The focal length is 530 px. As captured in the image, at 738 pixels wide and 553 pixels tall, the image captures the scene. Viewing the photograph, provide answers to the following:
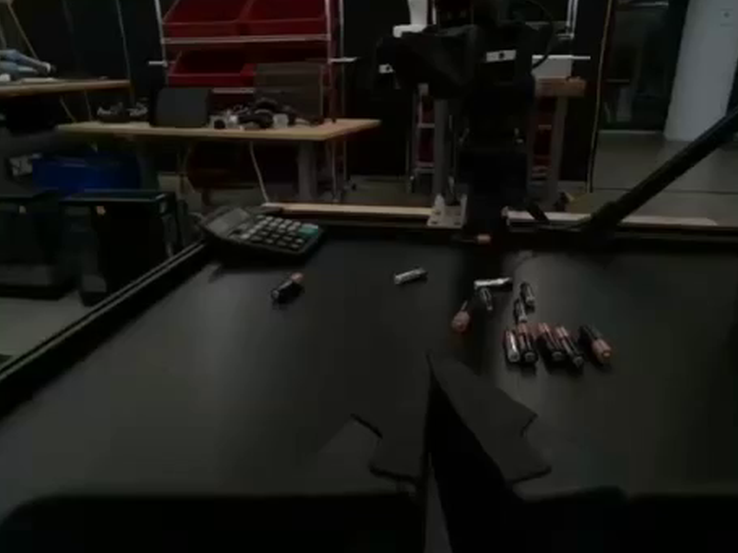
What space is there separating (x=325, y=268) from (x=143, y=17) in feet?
12.54

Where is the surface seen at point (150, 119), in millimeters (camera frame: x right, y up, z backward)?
(-1207, 866, -2902)

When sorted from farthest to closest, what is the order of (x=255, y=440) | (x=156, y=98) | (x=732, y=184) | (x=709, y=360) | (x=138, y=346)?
1. (x=732, y=184)
2. (x=156, y=98)
3. (x=138, y=346)
4. (x=709, y=360)
5. (x=255, y=440)

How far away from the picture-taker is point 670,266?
0.65 m

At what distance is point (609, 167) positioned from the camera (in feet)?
12.77

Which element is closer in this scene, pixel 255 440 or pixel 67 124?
pixel 255 440

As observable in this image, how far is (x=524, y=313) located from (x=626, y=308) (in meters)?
0.11

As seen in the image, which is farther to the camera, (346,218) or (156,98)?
(156,98)

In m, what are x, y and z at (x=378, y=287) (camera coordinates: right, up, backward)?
(0.011, -0.013, -0.603)

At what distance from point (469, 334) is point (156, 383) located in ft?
0.91

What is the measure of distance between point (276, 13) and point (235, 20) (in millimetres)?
262

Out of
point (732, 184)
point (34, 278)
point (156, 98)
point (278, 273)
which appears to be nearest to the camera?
point (278, 273)

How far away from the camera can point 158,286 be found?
0.60 metres

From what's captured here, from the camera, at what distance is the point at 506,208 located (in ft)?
2.40

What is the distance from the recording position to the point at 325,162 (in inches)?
121.52

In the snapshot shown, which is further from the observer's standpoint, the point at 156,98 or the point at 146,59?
the point at 146,59

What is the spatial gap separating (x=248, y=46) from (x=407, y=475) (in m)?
3.75

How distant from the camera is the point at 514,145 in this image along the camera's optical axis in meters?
0.67

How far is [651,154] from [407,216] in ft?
13.45

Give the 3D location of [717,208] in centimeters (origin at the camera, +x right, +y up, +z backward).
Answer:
(217.5, 42.4, -323.6)

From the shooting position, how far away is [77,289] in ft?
8.62

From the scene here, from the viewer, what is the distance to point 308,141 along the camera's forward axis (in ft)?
8.31

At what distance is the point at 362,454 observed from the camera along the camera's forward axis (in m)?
0.06
